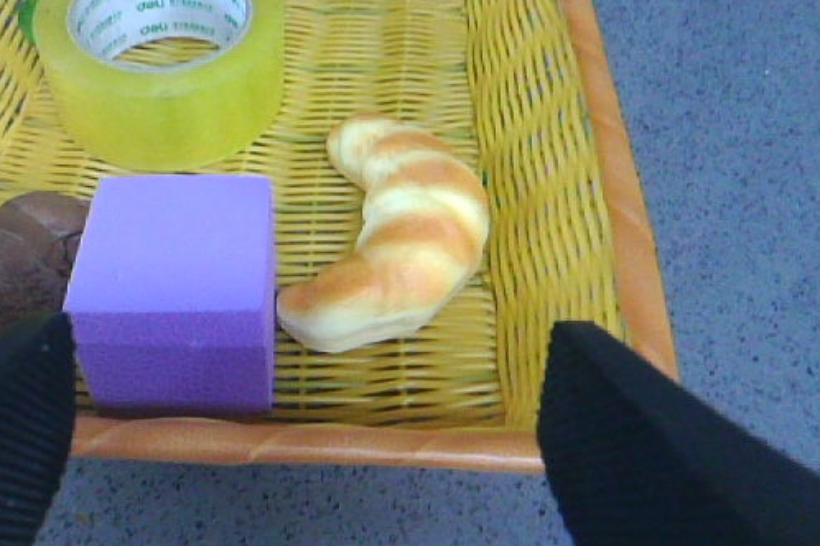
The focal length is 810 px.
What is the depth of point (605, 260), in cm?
26.8
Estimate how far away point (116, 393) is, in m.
0.27
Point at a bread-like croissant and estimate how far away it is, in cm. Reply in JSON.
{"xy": [425, 209], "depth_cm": 29.8}
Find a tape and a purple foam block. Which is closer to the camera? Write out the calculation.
Tape: at (144, 115), depth: about 33.8 cm
Purple foam block: at (170, 300), depth: about 24.3 cm
Comparison: 24.3 < 33.8
Answer: purple foam block
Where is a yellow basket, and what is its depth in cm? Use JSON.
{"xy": [476, 45], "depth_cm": 41.3}
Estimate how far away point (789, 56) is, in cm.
43.0
